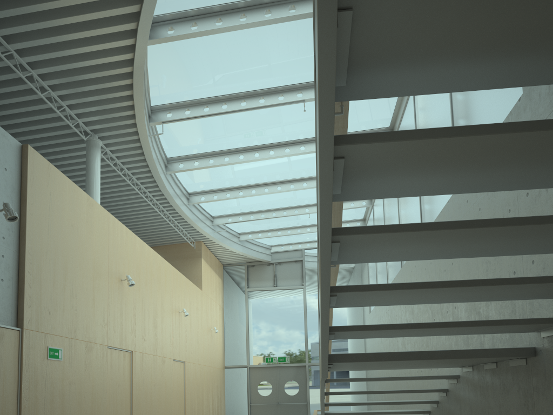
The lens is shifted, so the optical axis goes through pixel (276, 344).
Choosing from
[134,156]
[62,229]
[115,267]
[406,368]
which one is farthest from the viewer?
[134,156]

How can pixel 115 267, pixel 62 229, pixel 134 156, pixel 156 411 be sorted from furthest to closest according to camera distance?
pixel 156 411, pixel 134 156, pixel 115 267, pixel 62 229

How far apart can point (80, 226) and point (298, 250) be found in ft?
33.5

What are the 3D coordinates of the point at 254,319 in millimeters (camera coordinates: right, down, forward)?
(-762, -878, 15598)

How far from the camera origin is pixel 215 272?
47.9 ft

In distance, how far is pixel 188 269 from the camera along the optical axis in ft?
42.2

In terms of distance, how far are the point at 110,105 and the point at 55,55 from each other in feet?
3.47

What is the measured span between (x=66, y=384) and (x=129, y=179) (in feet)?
15.7

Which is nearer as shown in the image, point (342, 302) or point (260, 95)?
point (342, 302)

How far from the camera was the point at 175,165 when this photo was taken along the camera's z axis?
909cm

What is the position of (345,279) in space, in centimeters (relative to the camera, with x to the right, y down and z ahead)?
(234, -222, 1545)

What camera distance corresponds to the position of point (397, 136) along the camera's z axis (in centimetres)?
157

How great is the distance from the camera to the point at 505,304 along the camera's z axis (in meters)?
3.85

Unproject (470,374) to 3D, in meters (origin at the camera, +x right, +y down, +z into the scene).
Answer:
(2.03, 0.31, 4.79)

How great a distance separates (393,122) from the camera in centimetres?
849

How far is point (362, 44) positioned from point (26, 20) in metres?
5.21

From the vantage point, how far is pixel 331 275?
417cm

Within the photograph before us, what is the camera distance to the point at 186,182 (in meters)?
10.2

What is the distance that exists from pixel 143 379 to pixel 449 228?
277 inches

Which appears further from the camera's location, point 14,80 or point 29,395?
point 14,80

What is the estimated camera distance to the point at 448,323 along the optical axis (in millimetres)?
2920

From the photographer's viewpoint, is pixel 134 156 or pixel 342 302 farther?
pixel 134 156

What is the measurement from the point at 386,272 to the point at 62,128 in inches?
269
